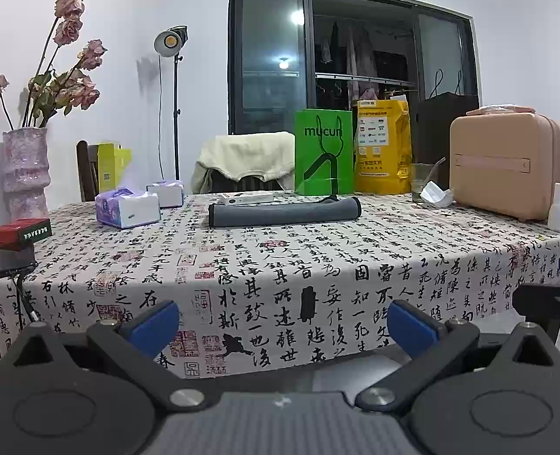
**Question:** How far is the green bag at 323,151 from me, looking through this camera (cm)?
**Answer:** 99.0 centimeters.

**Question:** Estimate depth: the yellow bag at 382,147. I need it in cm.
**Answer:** 99.3 centimeters.

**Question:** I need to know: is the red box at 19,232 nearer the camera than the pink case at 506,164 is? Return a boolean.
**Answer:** True

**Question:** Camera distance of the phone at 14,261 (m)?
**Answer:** 0.364 meters.

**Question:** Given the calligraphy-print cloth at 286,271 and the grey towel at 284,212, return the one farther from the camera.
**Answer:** The grey towel.

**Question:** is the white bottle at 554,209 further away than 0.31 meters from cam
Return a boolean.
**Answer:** True

